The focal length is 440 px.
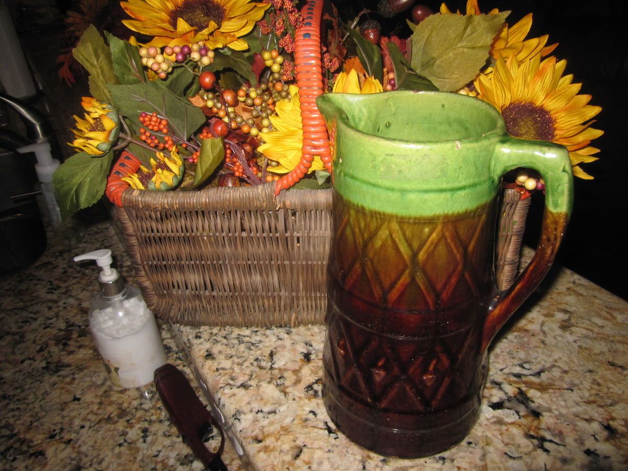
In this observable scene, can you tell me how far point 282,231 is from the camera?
1.62ft

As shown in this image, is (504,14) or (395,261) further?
(504,14)

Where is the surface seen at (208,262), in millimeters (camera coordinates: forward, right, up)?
(531, -127, -33)

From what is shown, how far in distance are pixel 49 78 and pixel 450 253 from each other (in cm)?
164

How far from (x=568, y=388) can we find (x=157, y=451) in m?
0.44

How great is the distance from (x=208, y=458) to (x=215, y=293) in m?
0.18

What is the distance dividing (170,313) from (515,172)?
433 millimetres

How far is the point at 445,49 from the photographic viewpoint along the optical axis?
432mm

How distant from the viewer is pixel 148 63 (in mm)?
475

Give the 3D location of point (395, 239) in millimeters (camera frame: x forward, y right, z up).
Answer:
(308, 56, -3)

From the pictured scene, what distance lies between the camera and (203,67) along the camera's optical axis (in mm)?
499

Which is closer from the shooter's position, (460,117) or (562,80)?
(460,117)

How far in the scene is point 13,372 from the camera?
591 mm

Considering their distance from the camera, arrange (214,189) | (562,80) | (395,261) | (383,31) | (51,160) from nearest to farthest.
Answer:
(395,261) < (562,80) < (214,189) < (51,160) < (383,31)

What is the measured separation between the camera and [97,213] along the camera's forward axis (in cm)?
95

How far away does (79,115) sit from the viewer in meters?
1.13

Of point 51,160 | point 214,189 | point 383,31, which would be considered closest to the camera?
point 214,189

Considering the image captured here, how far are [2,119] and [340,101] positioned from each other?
105cm

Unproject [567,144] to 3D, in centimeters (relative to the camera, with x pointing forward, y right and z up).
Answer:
(42, 24, 9)

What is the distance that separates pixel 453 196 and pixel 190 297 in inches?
15.0

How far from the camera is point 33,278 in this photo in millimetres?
767

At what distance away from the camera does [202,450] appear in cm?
46

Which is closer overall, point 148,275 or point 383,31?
point 148,275
